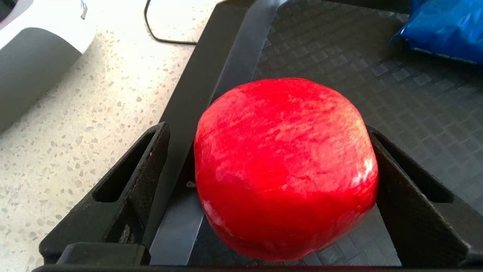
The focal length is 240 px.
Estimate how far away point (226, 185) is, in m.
0.084
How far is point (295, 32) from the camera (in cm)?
20.0
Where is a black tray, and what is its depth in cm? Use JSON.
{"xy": [396, 91], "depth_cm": 17.3}
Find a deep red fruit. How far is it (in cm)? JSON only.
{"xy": [285, 166], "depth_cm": 8.0}
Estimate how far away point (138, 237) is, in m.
0.083
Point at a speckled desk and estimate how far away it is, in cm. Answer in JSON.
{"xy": [83, 124], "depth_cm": 18.6}
